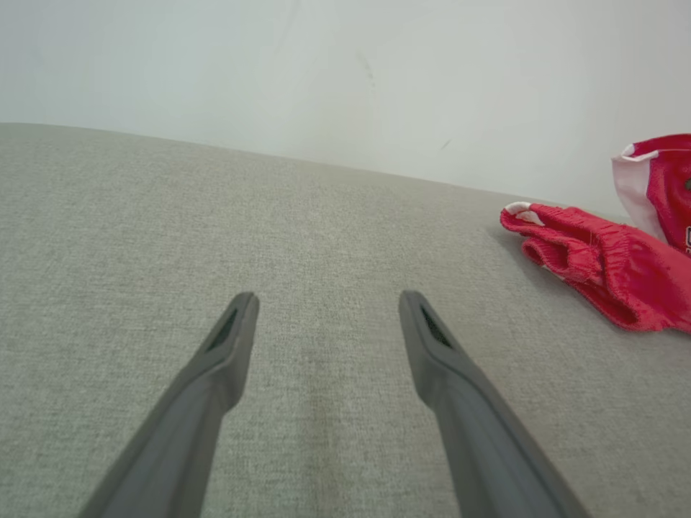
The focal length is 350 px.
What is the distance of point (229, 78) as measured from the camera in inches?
18.07

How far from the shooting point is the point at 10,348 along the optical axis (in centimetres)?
13.3

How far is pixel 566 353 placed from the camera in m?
0.212

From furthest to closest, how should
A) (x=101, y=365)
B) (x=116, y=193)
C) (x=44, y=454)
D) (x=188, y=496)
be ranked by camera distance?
(x=116, y=193) > (x=101, y=365) > (x=44, y=454) > (x=188, y=496)

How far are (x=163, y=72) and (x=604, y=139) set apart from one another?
2.310 ft

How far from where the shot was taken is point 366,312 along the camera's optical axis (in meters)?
0.195

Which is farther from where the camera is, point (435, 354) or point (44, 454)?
point (44, 454)

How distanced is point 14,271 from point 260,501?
16.2cm

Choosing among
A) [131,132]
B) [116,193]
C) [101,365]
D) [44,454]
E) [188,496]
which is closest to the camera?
[188,496]

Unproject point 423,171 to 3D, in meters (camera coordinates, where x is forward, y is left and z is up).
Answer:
(0.599, -0.129, 0.146)

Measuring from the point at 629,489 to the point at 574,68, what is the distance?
0.576m

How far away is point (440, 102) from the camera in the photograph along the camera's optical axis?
20.93 inches

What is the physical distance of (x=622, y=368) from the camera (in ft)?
0.705

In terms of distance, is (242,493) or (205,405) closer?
(205,405)

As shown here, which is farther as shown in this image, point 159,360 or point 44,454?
point 159,360

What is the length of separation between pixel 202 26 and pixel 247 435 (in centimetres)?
48.0

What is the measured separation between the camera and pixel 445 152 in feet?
1.920

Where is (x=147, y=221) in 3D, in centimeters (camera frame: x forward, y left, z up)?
(21.2, 12.5, 2.3)

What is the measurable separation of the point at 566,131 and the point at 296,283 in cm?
59.9

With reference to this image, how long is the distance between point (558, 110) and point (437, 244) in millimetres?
461

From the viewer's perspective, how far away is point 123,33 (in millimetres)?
407

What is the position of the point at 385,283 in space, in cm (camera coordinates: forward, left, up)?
(21.7, -2.4, -1.5)

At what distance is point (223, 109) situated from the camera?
484mm
